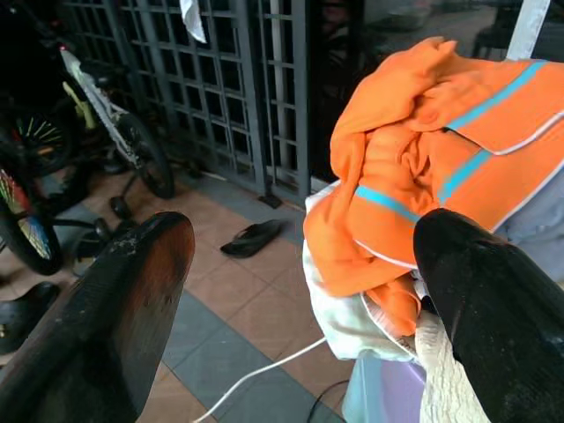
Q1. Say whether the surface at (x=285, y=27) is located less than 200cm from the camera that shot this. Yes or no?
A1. yes

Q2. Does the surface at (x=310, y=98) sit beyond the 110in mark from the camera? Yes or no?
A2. no

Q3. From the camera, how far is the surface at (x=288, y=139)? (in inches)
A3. 55.0in

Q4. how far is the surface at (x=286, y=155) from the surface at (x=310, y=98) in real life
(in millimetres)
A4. 347mm

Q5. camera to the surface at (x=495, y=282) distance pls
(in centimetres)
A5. 6.8cm

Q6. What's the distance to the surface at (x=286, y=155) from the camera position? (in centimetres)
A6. 148.1cm

